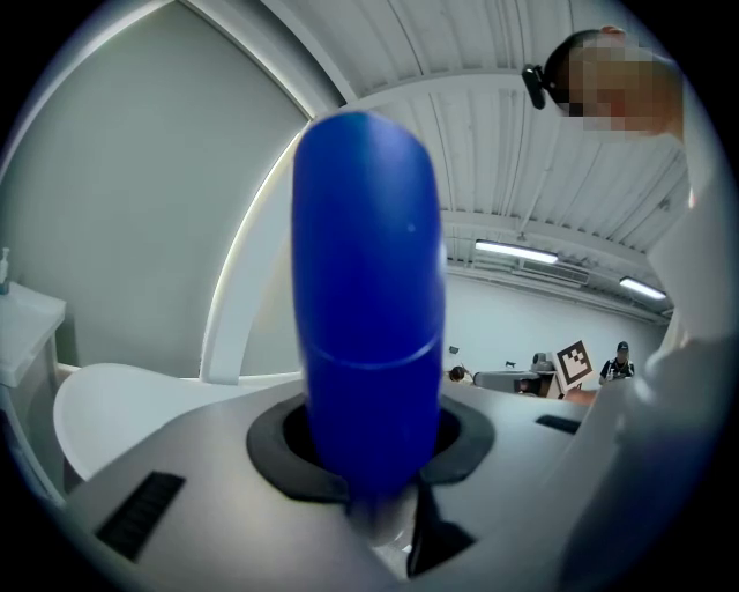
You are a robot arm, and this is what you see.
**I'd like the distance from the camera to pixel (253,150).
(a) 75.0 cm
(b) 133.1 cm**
(a) 75.0 cm

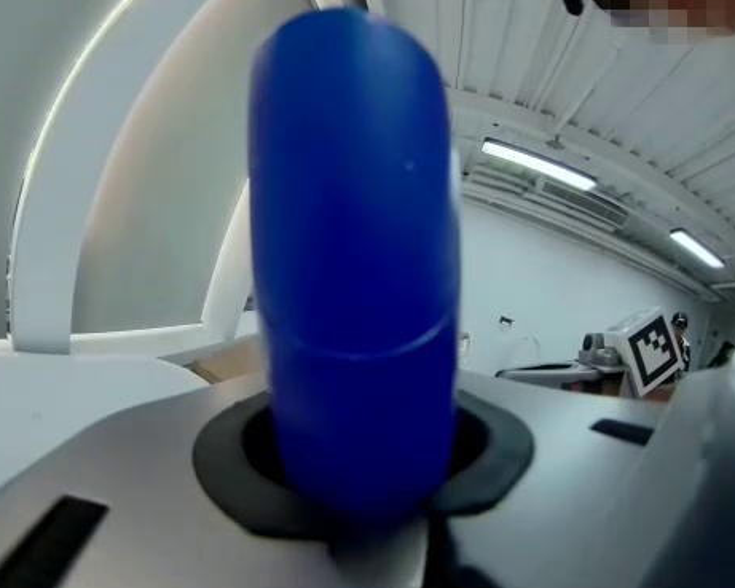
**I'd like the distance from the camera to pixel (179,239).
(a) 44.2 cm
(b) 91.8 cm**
(b) 91.8 cm

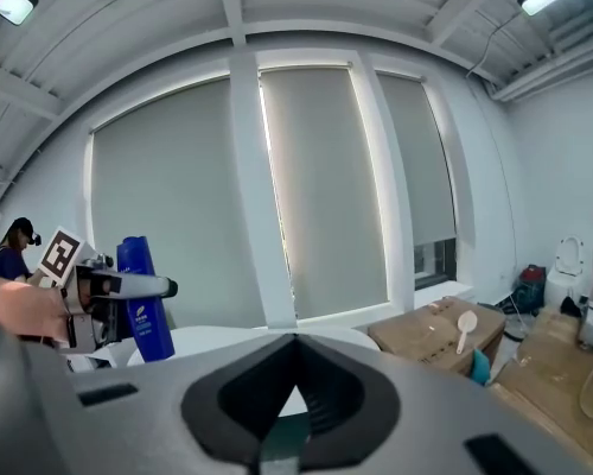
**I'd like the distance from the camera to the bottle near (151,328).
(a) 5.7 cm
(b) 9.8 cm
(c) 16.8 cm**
(c) 16.8 cm

